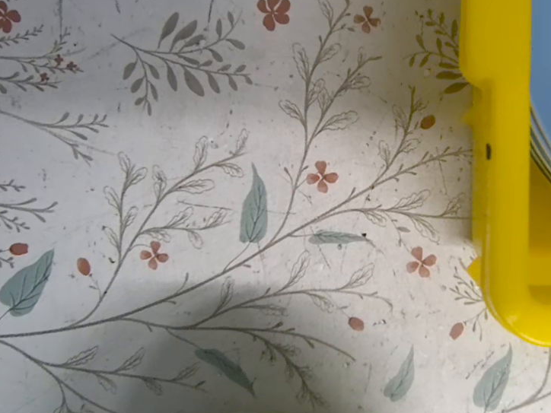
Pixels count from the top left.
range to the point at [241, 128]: 10.1 inches
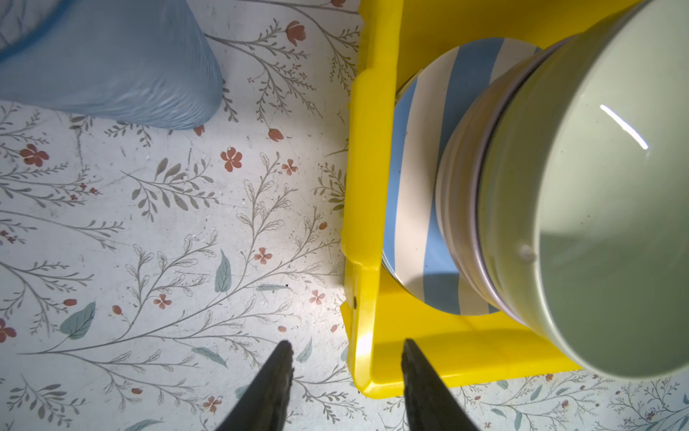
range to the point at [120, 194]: 7.2 inches
